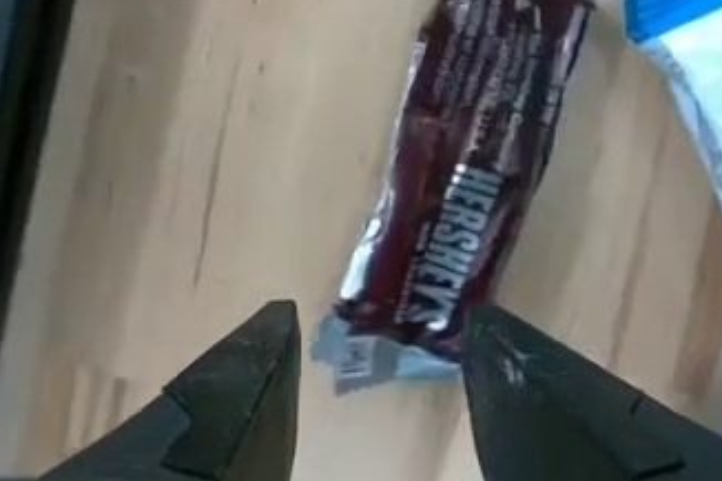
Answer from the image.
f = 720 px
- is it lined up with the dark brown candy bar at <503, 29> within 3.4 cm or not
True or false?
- false
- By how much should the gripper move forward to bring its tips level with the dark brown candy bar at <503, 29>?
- 2.9 cm
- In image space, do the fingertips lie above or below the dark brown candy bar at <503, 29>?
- below
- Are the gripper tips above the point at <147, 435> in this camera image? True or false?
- true
